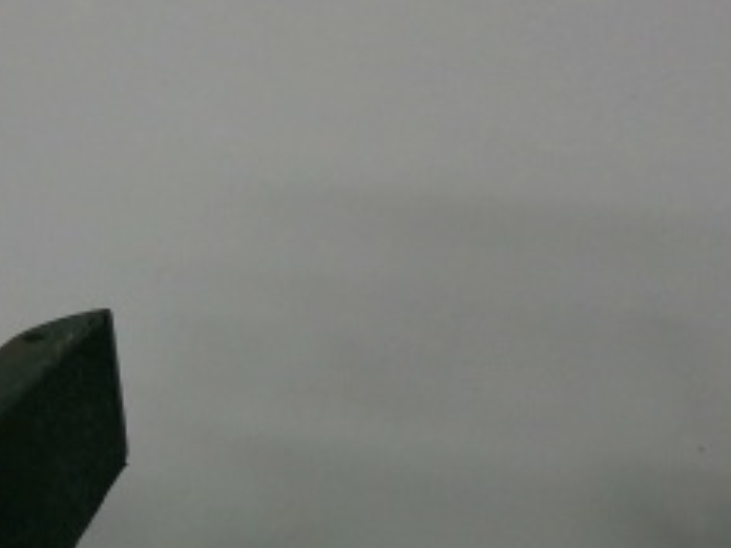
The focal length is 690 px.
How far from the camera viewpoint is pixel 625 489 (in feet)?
0.37

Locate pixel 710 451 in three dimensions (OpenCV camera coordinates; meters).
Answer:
(0.059, 0.030, 0.115)

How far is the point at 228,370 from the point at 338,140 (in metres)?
0.07

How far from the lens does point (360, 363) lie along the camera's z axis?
13.0cm

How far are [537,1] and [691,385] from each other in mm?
129

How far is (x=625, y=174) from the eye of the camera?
0.516 feet

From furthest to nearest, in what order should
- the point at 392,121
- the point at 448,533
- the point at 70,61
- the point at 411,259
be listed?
1. the point at 70,61
2. the point at 392,121
3. the point at 411,259
4. the point at 448,533

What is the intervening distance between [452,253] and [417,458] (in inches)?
1.84

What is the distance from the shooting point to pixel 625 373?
126mm

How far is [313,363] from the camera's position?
0.13 metres

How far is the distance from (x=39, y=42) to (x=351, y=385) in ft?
0.50

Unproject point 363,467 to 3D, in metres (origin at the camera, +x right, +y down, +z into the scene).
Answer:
(0.000, 0.033, 0.117)

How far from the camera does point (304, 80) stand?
186 mm

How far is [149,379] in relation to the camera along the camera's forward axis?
0.13m

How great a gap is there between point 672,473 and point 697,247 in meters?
0.05

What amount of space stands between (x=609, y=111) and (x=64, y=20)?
164mm

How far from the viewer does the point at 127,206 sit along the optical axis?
160 mm

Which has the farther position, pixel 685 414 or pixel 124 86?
pixel 124 86

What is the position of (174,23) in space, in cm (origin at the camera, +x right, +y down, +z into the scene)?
(-5.7, -7.5, 20.8)

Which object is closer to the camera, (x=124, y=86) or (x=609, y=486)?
(x=609, y=486)

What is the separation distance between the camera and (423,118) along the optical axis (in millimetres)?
173

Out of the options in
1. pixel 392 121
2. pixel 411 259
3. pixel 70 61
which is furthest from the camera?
pixel 70 61

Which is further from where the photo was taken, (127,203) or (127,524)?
(127,203)
